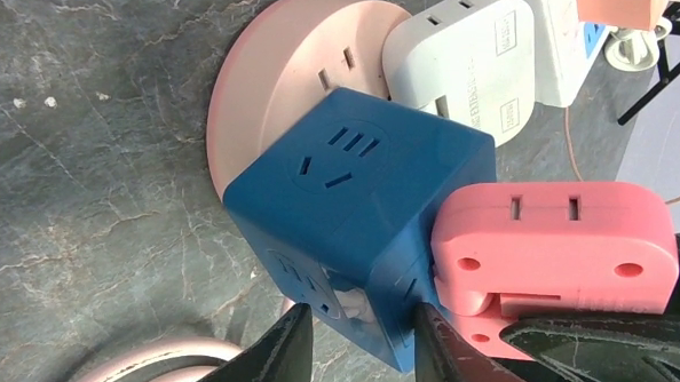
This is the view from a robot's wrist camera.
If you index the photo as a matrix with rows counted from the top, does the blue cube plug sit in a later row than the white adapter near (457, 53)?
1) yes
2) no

1

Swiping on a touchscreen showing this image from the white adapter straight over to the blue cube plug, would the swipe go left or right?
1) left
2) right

1

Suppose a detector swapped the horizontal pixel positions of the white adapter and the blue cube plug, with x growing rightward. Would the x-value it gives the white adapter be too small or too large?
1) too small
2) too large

1

